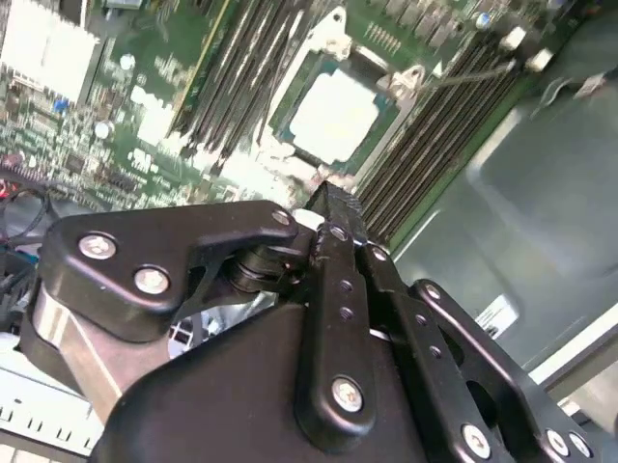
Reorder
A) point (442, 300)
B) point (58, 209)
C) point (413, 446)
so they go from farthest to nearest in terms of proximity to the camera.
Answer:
point (58, 209)
point (442, 300)
point (413, 446)

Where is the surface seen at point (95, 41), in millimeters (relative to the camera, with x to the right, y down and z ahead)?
(-120, -106, 214)

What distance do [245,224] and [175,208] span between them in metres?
0.019

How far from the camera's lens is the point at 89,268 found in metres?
0.067

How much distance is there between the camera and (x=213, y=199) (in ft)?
0.875

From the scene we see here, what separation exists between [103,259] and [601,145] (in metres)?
0.202

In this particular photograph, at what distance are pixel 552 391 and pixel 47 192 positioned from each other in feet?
1.003

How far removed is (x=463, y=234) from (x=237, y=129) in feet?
0.502

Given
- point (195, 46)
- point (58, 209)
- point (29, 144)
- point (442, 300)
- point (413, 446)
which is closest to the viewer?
point (413, 446)

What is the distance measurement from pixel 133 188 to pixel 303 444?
243mm

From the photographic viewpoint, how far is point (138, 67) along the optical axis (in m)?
0.227

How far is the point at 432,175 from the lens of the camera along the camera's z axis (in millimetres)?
254

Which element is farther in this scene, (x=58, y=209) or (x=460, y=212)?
(x=58, y=209)

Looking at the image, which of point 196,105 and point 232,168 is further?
point 232,168

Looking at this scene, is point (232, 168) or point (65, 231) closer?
point (65, 231)

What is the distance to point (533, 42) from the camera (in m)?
0.207

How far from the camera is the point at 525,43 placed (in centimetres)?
20.6

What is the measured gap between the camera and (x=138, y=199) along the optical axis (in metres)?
0.267

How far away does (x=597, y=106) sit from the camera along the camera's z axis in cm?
18.4

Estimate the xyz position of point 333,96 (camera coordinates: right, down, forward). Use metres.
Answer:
(0.016, -0.079, 0.227)

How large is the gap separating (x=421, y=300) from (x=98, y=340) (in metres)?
0.088

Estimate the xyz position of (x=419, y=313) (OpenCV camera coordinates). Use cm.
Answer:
(2.9, 2.2, 10.0)

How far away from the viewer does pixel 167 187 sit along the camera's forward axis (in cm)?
26.3
